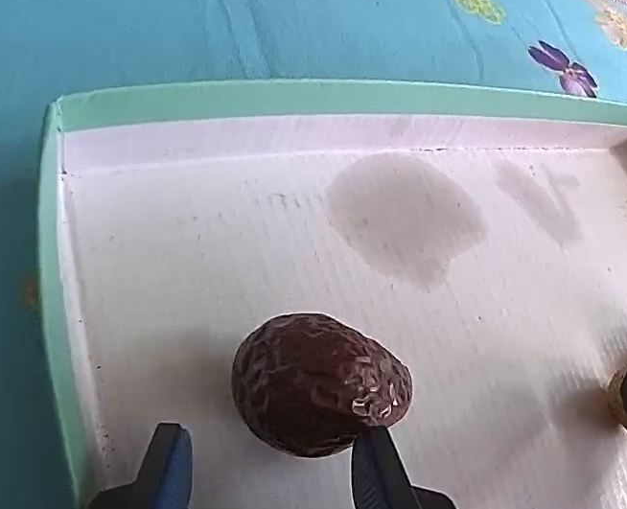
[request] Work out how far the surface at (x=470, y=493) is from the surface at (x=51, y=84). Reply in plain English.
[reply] In the real scene, the surface at (x=470, y=493) and the surface at (x=51, y=84) are separated by 17.9cm, point to point.
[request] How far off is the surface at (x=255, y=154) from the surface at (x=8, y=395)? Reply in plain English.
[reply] Between the surface at (x=8, y=395) and the surface at (x=255, y=154), the distance is 10.2cm.
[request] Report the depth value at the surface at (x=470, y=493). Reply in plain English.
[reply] From the lens, the surface at (x=470, y=493) is about 15.1cm away.
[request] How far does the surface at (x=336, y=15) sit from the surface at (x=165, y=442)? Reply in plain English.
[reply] The Euclidean distance from the surface at (x=165, y=442) to the surface at (x=336, y=15) measures 19.7cm.
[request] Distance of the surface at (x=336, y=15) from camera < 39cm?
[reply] Yes.
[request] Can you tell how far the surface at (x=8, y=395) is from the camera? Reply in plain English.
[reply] The surface at (x=8, y=395) appears at a camera distance of 12.4cm.
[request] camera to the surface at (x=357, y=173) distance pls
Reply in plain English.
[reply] From where the picture was taken, the surface at (x=357, y=173) is about 19.4cm away.
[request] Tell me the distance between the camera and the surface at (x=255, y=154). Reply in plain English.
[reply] The surface at (x=255, y=154) lies at roughly 18.1cm from the camera.
